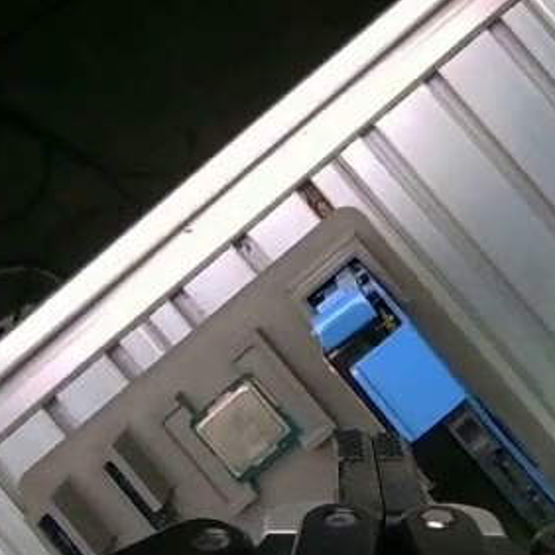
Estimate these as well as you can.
Give your best guess for how wide the processor chip is. -> 35mm.
